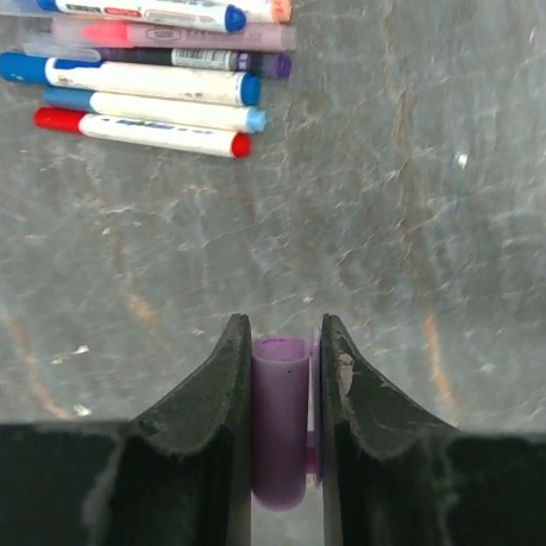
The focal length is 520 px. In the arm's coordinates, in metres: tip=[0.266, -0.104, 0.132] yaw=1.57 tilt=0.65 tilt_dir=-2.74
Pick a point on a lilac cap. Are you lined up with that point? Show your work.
Lilac cap: at (280, 361)
Going straight down, the gripper lands at: (362, 230)
Offset right in the picture ≈ 0.006 m, after correcting for the viewing angle (in raw pixels, the point is left of the landing spot)
Offset up in the picture ≈ 0.002 m
Picture right, in the arm's axes = (cos(yaw), sin(yaw)) = (cos(1.57), sin(1.57)) = (0.001, 1.000)
Picture up, in the arm's axes = (-sin(yaw), cos(yaw)) = (-1.000, 0.001)
Move = offset right · picture right + offset up · picture up = 0.006 · (0.001, 1.000) + 0.002 · (-1.000, 0.001) = (-0.002, 0.006) m
Target = tip + move = (0.266, -0.104) + (-0.002, 0.006) = (0.264, -0.098) m
Length of the move = √((-0.002)² + 0.006²) = 0.006 m
Lined up (within 0.02 m)? 0.006 < 0.02, so yes
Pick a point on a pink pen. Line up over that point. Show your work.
Pink pen: at (87, 33)
Going straight down, the gripper lands at: (362, 230)
Offset right in the picture ≈ -0.132 m
Offset up in the picture ≈ 0.096 m
Picture right, in the arm's axes = (cos(yaw), sin(yaw)) = (cos(1.57), sin(1.57)) = (0.001, 1.000)
Picture up, in the arm's axes = (-sin(yaw), cos(yaw)) = (-1.000, 0.001)
Move = offset right · picture right + offset up · picture up = -0.132 · (0.001, 1.000) + 0.096 · (-1.000, 0.001) = (-0.096, -0.132) m
Target = tip + move = (0.266, -0.104) + (-0.096, -0.132) = (0.170, -0.236) m
Length of the move = √((-0.096)² + (-0.132)²) = 0.163 m
Lined up before the move (within 0.02 m)? 0.163 ≥ 0.02, so no
